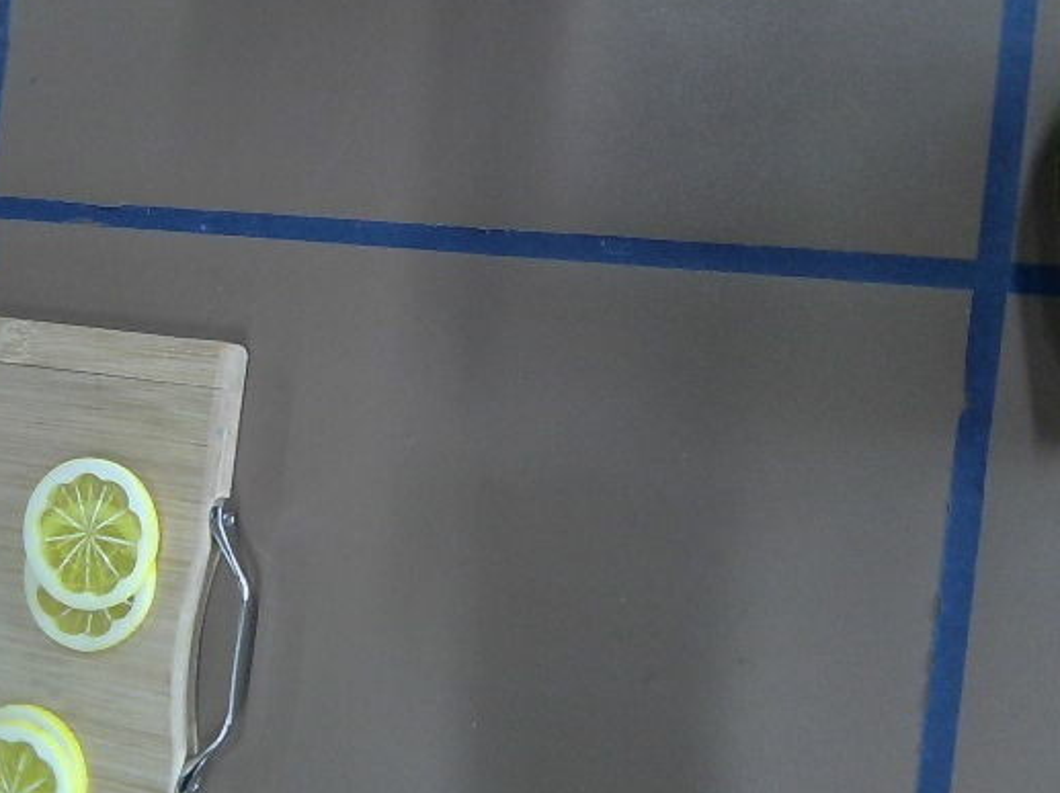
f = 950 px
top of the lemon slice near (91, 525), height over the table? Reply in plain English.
Its top is 24 millimeters up.
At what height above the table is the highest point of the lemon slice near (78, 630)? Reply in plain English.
It reaches 21 millimeters.
